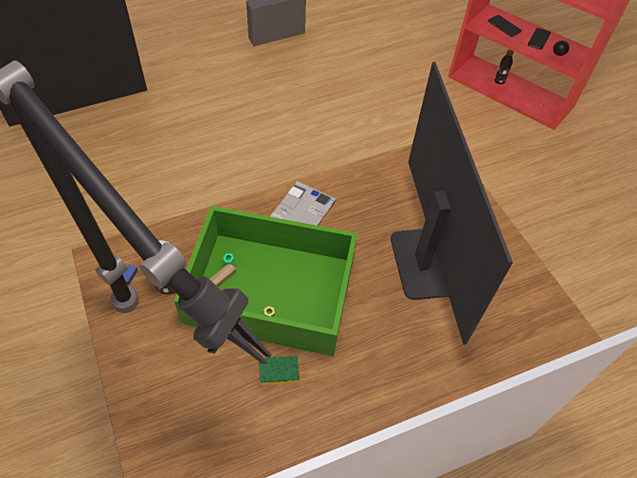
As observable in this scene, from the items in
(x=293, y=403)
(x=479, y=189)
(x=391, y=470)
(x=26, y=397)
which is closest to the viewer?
(x=479, y=189)

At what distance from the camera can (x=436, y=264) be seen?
5.440 feet

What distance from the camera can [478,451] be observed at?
6.227 feet

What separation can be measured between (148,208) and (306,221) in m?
1.105

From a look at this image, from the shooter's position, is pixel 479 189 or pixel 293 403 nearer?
pixel 479 189

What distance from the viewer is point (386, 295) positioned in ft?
5.271

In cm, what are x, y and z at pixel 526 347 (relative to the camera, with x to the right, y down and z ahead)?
(51.8, 27.1, 153.9)

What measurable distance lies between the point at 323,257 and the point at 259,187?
106.9 cm

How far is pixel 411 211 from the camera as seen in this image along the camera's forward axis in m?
1.772

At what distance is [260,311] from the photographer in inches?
61.37

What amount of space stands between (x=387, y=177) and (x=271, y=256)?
451mm

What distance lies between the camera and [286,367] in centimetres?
145.0

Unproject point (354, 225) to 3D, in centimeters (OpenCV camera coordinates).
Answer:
(10.4, -3.9, 173.5)

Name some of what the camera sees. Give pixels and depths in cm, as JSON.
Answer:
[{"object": "sponge", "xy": [280, 371], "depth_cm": 144.4}, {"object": "monitor", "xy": [449, 219], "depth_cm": 144.3}, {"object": "block", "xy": [224, 275], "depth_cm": 159.0}]

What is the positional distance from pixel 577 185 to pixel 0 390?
2.494 metres

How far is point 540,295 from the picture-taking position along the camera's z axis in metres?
1.627

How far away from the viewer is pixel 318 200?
1.764m

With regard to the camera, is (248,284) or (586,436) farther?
(586,436)
